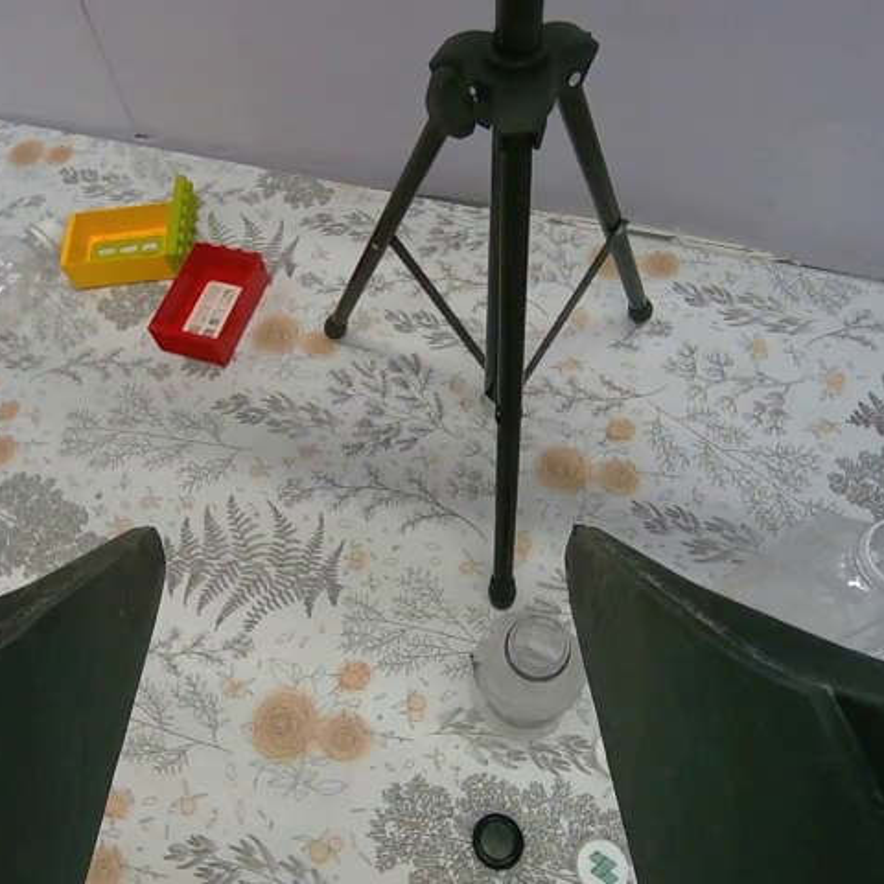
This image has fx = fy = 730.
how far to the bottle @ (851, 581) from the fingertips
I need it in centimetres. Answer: 25.9 centimetres.
